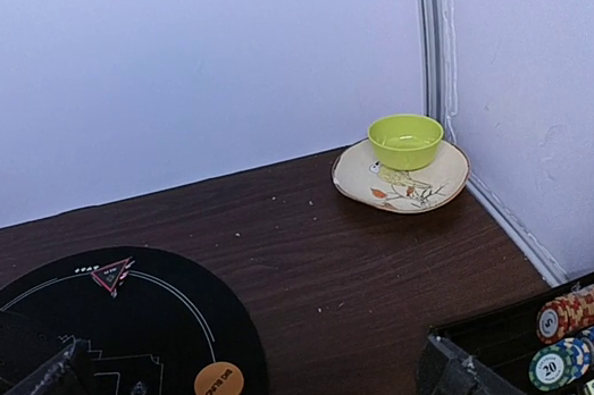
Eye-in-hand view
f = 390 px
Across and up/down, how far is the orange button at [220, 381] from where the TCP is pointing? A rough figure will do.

left 33 mm, down 233 mm

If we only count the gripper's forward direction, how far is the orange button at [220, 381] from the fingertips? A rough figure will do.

~153 mm

